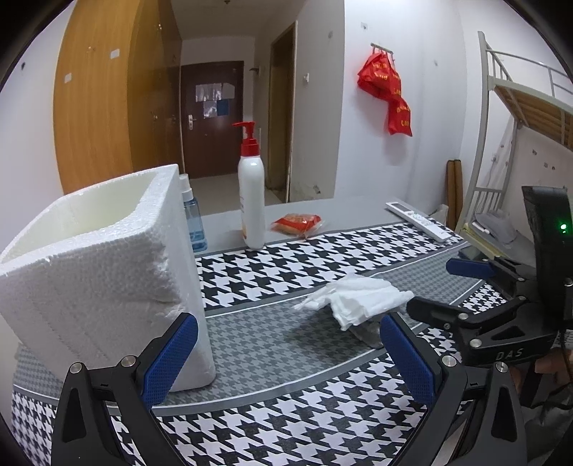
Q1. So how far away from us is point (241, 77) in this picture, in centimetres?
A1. 273.6 cm.

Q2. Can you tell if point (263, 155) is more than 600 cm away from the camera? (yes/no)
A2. No.

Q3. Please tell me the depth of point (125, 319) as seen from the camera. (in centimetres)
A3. 9.8 cm.

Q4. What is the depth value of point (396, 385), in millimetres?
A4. 167 mm.

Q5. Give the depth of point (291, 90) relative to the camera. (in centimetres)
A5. 169.6 cm.

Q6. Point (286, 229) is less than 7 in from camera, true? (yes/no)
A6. No.

